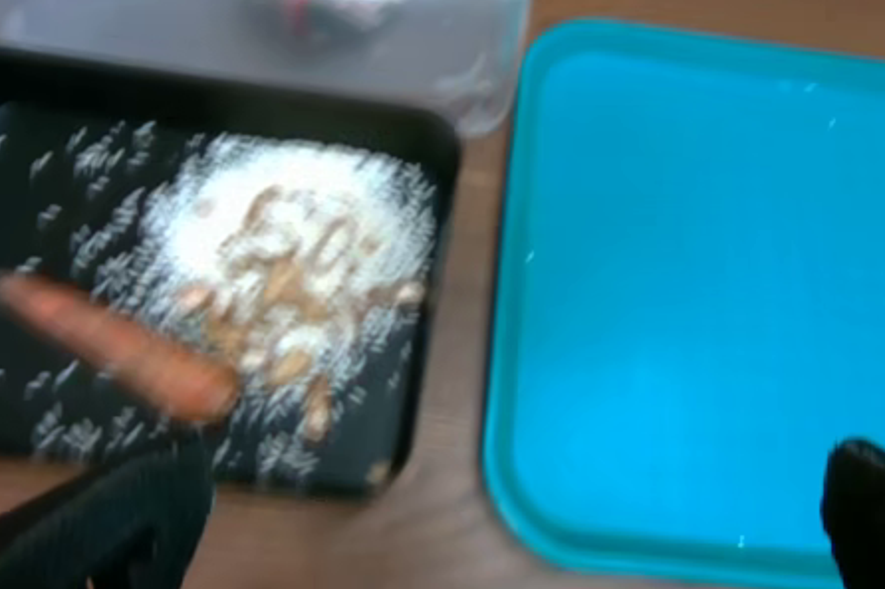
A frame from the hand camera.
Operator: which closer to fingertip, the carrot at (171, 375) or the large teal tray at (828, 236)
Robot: the carrot
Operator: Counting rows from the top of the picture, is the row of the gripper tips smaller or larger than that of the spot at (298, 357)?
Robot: larger
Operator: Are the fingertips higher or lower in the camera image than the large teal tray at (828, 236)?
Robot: lower
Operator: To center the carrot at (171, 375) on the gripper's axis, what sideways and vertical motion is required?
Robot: left 5.7 inches, down 3.9 inches
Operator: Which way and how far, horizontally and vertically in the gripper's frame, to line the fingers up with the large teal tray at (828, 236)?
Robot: right 6.8 inches, down 3.4 inches
